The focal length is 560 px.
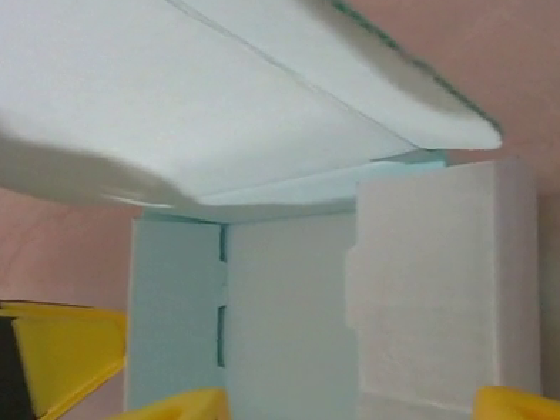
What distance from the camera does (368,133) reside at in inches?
4.52

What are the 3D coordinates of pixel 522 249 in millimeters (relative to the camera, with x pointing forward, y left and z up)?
(114, -51, -9)

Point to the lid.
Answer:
(106, 46)

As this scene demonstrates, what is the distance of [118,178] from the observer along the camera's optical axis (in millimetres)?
186

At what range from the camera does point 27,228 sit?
0.451 meters

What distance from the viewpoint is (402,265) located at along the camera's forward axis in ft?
0.409

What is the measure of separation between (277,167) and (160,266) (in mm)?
99

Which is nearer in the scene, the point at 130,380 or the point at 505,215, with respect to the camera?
the point at 505,215

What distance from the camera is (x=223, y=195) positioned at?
191 millimetres

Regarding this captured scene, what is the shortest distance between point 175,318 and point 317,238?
70 millimetres

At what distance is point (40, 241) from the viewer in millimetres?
428

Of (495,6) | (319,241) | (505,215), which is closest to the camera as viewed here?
(505,215)

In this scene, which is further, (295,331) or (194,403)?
(295,331)

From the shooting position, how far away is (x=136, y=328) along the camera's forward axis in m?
0.225

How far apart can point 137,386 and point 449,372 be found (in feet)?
0.481

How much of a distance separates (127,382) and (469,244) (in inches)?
6.25

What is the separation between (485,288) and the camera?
110 mm

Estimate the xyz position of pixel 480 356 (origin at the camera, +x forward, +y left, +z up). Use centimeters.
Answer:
(10.9, -4.0, -3.0)
